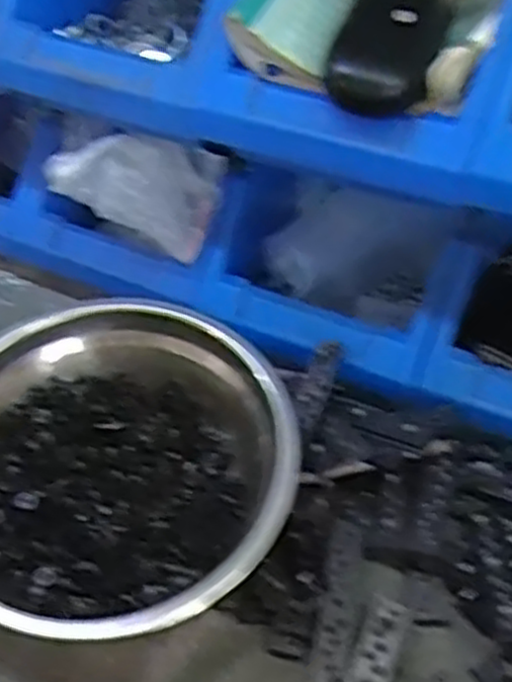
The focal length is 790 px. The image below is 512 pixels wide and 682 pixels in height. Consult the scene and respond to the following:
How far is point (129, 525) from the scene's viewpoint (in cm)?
42.9

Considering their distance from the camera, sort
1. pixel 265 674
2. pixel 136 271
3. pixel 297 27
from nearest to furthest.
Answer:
pixel 265 674 < pixel 297 27 < pixel 136 271

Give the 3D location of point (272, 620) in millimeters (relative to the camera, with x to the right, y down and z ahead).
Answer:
(8, 140, 401)

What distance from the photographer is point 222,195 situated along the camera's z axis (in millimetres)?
529

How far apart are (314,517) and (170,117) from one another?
0.243 meters

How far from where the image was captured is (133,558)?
16.11 inches

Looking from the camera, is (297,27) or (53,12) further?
(53,12)

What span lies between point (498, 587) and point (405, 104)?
248mm

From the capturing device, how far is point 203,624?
15.84 inches

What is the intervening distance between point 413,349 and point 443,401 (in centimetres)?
3.5

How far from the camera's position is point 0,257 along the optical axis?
61.6 centimetres

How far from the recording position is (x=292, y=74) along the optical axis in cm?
43.2

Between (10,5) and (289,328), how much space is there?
271 millimetres

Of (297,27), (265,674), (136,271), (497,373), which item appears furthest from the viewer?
(136,271)

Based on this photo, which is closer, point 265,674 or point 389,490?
point 265,674

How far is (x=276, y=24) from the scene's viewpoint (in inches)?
16.64

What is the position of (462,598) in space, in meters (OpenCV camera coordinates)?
(0.106, 0.132, 0.420)

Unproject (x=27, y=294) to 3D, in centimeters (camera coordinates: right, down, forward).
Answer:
(-17.7, -3.6, 59.6)

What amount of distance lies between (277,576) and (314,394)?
0.113m

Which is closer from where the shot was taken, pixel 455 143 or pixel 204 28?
pixel 455 143

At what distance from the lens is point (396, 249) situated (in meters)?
0.590

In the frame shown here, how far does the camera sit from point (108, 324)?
45.7 cm

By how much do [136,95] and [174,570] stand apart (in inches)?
10.50
